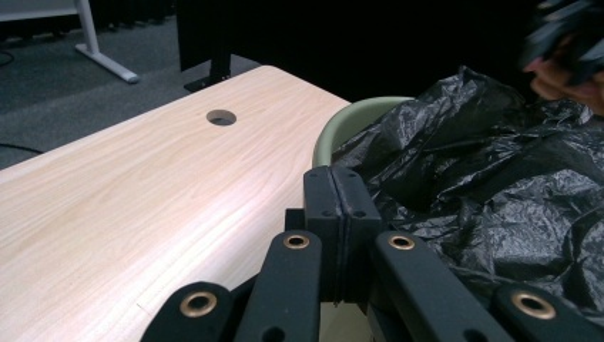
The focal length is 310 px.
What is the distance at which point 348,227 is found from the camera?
0.266 ft

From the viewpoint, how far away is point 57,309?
0.264 metres

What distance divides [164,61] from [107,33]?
20.68 inches

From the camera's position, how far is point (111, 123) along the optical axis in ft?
4.647

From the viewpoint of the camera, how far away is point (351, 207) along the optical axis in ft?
0.281

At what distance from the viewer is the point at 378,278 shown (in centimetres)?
7.5

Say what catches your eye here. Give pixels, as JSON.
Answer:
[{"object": "bag", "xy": [483, 193]}]

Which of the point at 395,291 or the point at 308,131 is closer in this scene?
the point at 395,291

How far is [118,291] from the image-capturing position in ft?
0.935

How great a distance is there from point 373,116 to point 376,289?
18.8cm

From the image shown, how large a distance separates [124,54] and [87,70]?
0.284 metres

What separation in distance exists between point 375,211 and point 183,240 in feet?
0.993

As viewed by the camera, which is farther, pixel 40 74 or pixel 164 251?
pixel 40 74

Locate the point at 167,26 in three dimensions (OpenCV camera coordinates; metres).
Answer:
(-1.032, -1.109, 2.351)

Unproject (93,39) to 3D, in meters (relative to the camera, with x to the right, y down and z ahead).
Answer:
(-1.185, -0.750, 1.739)

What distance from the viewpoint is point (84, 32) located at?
1.710 metres

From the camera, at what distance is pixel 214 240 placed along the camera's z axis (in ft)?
1.138

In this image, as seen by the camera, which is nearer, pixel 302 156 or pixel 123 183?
pixel 123 183
